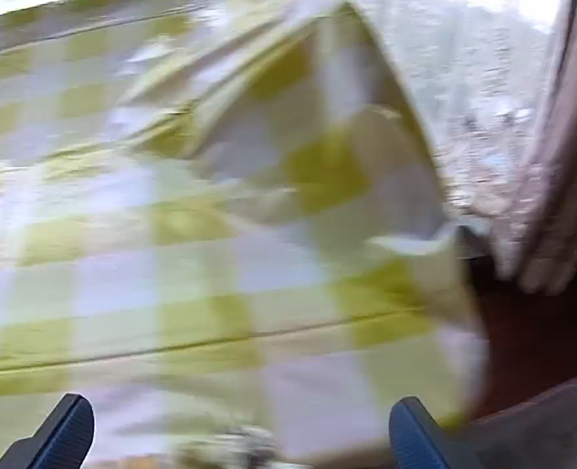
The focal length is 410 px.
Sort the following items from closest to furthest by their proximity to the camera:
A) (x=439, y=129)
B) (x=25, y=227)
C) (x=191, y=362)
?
(x=191, y=362) < (x=25, y=227) < (x=439, y=129)

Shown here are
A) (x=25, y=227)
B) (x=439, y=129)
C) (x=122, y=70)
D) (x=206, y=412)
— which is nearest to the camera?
(x=206, y=412)

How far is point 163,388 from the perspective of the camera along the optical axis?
0.20 m

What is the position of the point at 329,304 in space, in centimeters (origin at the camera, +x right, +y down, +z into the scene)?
(2.6, 4.4, 25.7)

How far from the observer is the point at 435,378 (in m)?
0.22

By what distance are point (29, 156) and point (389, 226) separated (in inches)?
14.40

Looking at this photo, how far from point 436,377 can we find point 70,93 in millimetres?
481

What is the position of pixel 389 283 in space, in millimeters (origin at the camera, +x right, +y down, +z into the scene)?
(68, 31, 267)

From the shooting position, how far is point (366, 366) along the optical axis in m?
0.22

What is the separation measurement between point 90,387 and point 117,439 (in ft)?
0.12

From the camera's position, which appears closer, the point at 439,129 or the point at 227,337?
the point at 227,337

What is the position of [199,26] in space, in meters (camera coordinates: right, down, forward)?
(-0.104, -0.269, 0.462)

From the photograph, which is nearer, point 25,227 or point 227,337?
point 227,337

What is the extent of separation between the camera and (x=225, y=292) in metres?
0.26

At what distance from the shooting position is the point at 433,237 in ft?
0.87

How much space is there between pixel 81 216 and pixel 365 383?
0.26 metres

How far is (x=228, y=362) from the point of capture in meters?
0.22

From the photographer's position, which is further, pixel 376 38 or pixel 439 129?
pixel 439 129

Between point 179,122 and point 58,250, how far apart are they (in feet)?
0.55

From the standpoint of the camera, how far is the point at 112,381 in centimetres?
20.0

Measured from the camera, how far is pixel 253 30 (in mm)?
365

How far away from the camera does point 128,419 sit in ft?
0.60
